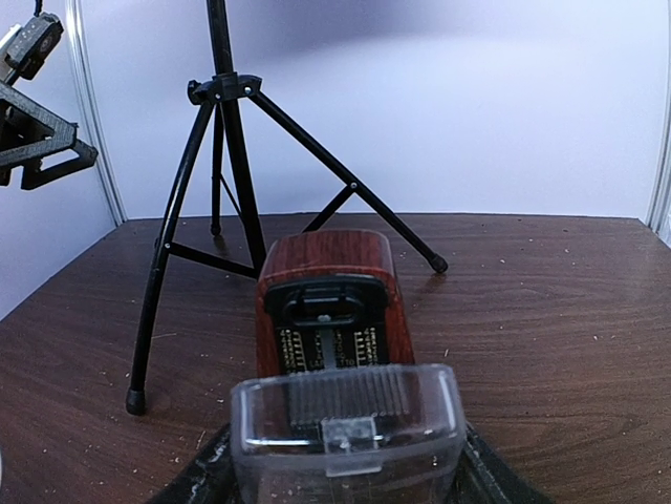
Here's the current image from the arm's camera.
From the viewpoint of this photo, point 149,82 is 60 cm away.
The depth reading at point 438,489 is 7 cm.
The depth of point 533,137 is 51 cm.
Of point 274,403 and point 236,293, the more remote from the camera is point 236,293.
